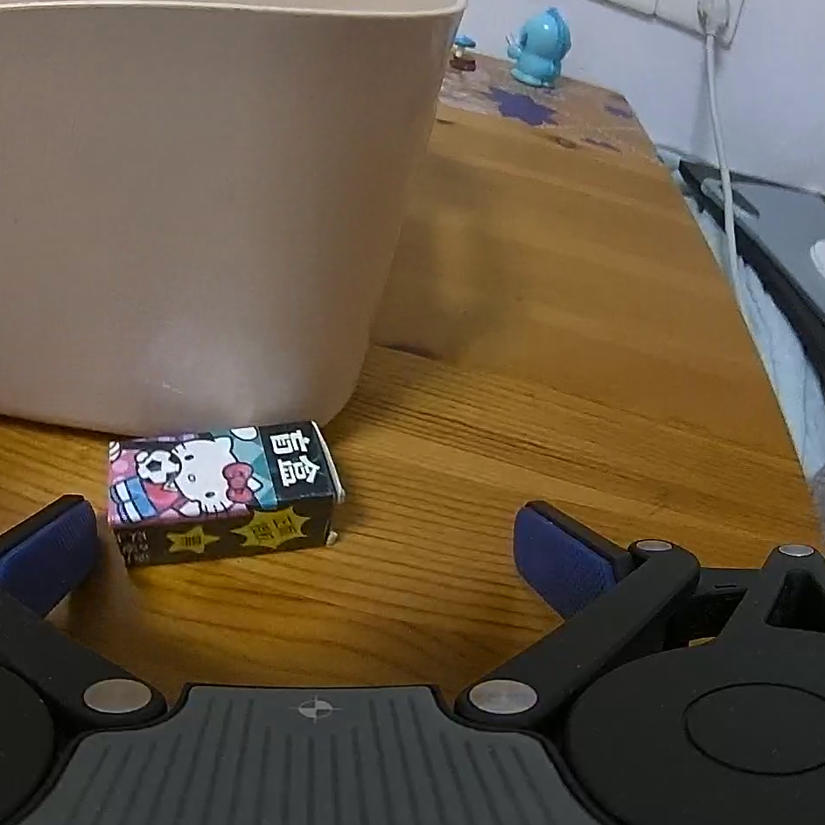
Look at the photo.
Question: Judging by the image, how wide do you think the small cartoon-printed box is?
Answer: 3.0 centimetres.

Question: Report the longest visible dimension of the small cartoon-printed box.
Answer: 5.2 centimetres.

Question: From the camera, how far is the small cartoon-printed box?
Answer: 14.0 centimetres.

